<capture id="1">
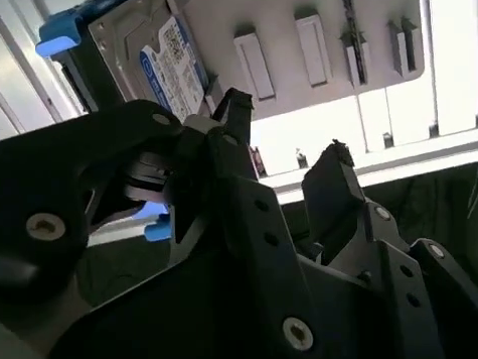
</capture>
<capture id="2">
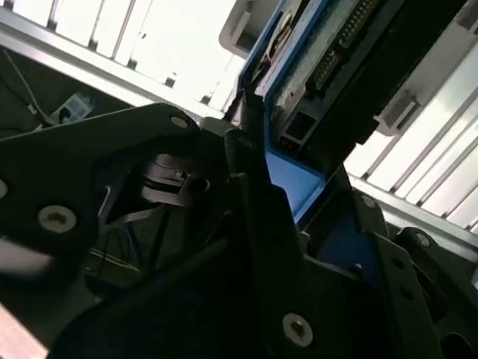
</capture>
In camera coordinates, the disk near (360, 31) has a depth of 10.1 centimetres.
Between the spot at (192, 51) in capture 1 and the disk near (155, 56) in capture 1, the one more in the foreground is the disk near (155, 56) in capture 1.
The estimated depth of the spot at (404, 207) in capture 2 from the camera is 46.9 centimetres.
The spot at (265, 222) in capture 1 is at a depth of 8.4 centimetres.
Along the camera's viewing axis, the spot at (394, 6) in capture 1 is 27.9 centimetres out.
